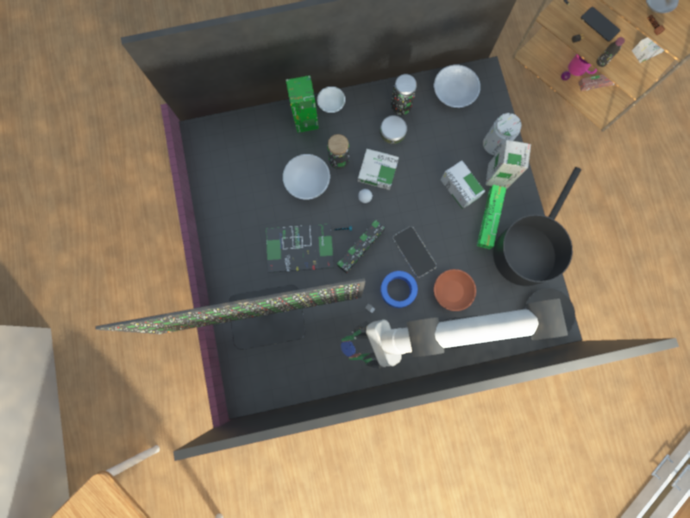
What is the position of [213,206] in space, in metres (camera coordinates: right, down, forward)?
(-0.420, -0.167, 1.565)

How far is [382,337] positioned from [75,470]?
1650mm

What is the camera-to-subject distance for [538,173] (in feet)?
7.316

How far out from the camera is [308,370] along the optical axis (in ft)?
4.829

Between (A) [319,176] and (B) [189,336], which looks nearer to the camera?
(A) [319,176]

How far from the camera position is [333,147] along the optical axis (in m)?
1.458

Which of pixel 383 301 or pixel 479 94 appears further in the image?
pixel 479 94

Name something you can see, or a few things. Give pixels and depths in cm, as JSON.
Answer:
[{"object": "bowl", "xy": [454, 290], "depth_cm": 150.7}, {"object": "pot", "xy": [536, 245], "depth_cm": 152.9}, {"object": "box", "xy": [461, 185], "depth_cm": 149.3}]

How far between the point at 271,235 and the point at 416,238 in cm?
45.4

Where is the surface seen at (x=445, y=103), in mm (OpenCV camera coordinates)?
(325, -504, 1584)

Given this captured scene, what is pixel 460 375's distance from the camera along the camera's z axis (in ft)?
4.173

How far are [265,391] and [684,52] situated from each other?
1.845 metres

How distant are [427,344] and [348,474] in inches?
48.25

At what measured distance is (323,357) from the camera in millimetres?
1478

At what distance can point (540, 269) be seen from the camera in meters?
1.516

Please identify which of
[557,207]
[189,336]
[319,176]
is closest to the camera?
[557,207]

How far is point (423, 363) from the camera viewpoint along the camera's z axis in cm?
147.2

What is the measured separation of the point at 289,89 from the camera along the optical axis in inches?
55.96
